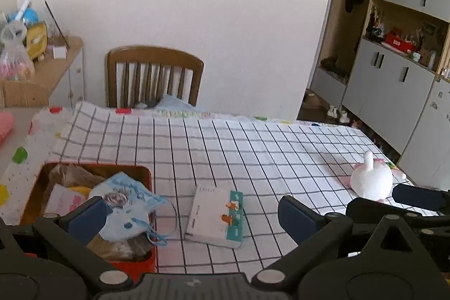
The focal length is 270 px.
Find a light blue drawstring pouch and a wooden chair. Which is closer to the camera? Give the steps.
Light blue drawstring pouch: at (127, 204), depth: about 33.6 cm
Wooden chair: at (156, 75), depth: about 127.3 cm
Depths: 33.6 < 127.3
Closer: light blue drawstring pouch
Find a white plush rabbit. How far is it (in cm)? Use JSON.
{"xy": [371, 179], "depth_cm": 47.0}
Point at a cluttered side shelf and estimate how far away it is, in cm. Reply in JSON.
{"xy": [59, 64], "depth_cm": 88.9}
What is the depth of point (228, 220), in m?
0.401
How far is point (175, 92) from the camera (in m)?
1.296
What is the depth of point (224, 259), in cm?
36.2
